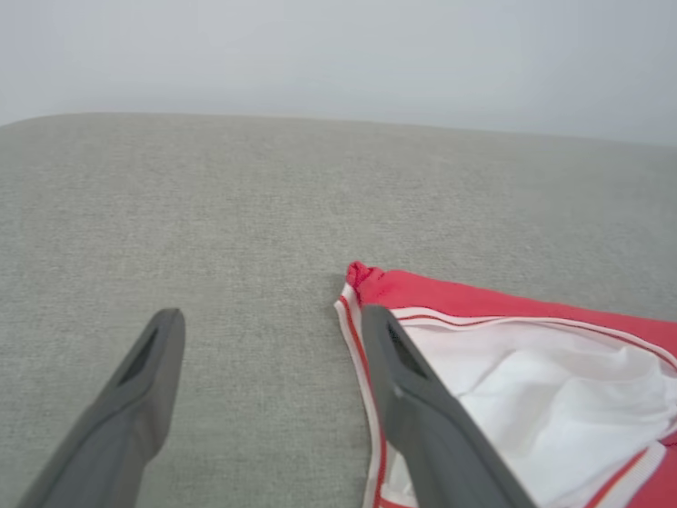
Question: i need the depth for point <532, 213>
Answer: Close to 35.5 cm.

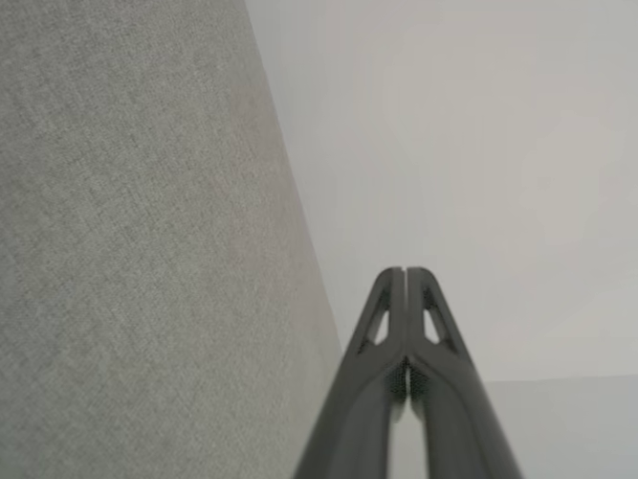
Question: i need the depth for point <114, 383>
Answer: Close to 20.7 cm.

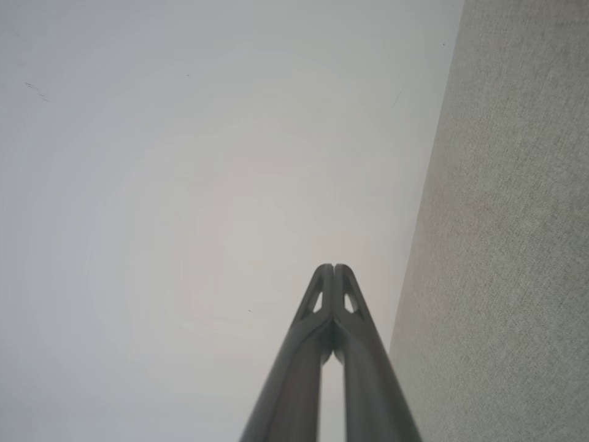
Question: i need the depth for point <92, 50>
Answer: Close to 47.0 cm.

